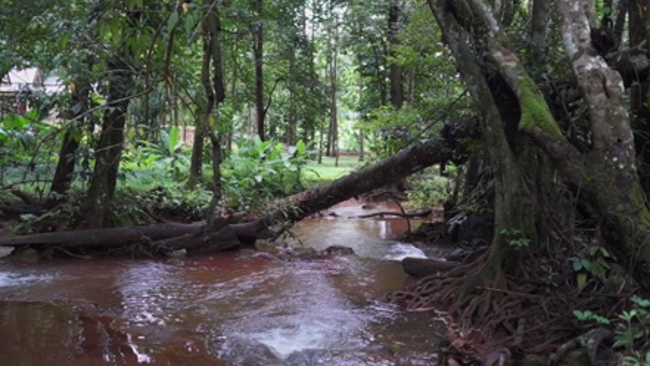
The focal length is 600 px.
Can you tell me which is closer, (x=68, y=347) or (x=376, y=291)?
(x=68, y=347)

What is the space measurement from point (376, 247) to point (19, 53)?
700cm

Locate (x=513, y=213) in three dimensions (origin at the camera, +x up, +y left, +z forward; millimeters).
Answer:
(-325, -2053, 6664)

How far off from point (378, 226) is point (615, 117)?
380 inches

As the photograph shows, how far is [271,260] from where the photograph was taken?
33.5ft

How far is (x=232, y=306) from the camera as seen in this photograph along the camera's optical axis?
7.40 meters

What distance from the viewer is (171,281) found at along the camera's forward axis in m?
8.68

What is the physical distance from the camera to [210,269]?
9507 mm

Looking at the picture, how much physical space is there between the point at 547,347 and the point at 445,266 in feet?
10.6

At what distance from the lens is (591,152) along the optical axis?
16.8 feet

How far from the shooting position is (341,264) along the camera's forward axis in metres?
9.88

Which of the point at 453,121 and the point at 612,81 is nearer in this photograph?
the point at 612,81

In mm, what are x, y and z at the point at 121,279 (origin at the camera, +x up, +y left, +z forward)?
(-1377, 2911, 8661)

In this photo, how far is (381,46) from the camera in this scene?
21.1 meters

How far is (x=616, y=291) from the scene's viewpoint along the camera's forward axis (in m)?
5.06

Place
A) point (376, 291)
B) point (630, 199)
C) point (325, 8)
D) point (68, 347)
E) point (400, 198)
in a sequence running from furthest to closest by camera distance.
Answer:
point (325, 8) → point (400, 198) → point (376, 291) → point (68, 347) → point (630, 199)

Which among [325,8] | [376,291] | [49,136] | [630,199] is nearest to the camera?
[630,199]

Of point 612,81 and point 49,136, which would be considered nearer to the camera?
point 612,81

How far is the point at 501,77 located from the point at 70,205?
7567 mm

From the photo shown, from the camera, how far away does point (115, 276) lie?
8829 millimetres

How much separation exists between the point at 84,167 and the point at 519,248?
21.7 feet

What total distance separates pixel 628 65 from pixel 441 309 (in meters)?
3.27

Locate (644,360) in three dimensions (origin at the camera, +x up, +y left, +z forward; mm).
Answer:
(-1151, -2079, 4047)
